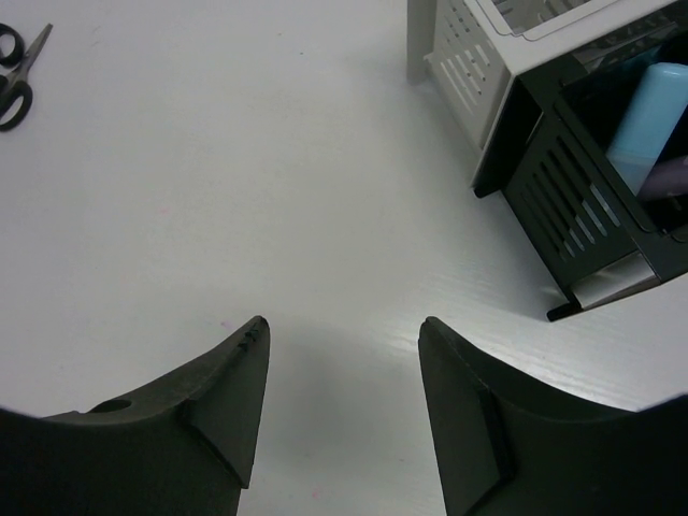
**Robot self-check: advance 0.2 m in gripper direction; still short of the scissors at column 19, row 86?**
Yes.

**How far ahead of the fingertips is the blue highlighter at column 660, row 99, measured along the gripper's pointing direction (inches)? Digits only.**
3.9

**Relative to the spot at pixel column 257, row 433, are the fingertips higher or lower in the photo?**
Higher.

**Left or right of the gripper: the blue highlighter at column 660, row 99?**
right

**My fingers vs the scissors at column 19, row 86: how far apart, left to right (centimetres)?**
left: 29.6

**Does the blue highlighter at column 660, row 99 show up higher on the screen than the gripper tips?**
Yes.

